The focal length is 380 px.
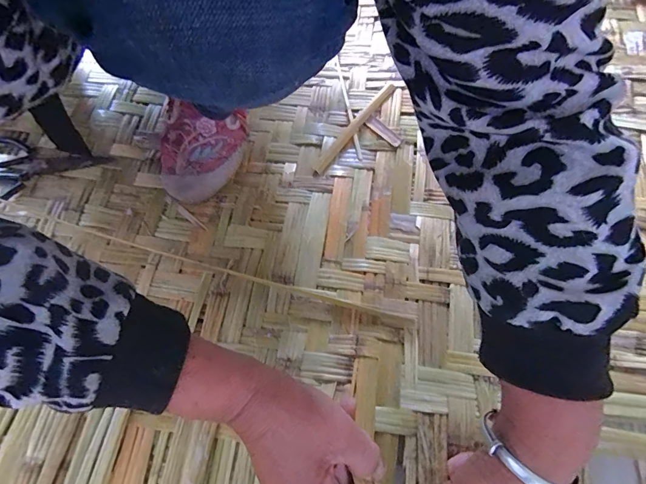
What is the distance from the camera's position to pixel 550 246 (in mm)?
207

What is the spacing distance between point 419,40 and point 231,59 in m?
0.098

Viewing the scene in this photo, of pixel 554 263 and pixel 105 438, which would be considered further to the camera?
pixel 105 438

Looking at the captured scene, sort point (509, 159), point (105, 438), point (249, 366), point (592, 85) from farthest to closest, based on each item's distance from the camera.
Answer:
1. point (105, 438)
2. point (249, 366)
3. point (509, 159)
4. point (592, 85)

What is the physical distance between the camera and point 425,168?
0.440 meters

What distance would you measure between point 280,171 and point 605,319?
1.147 feet

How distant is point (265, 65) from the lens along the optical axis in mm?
147

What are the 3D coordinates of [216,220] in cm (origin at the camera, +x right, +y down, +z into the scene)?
(-12.2, -2.5, 43.8)

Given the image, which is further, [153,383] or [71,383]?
[153,383]

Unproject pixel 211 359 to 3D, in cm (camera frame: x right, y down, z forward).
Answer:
(-7.0, 7.5, 24.3)

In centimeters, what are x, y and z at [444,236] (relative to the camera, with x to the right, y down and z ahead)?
(12.8, -0.5, 40.4)

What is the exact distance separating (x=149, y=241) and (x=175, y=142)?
0.115 meters

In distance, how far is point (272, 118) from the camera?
1.625ft

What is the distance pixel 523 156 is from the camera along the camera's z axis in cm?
21.4

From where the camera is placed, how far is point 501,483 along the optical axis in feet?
0.752

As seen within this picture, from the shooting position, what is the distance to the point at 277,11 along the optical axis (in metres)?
0.133

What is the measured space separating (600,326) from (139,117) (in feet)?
1.748

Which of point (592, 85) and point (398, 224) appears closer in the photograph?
point (592, 85)

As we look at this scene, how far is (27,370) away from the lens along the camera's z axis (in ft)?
0.673

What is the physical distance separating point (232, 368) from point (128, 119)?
40.7cm

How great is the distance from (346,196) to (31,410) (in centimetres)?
37.4

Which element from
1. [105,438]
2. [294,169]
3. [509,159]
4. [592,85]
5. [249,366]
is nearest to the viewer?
[592,85]

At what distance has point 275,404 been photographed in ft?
0.787
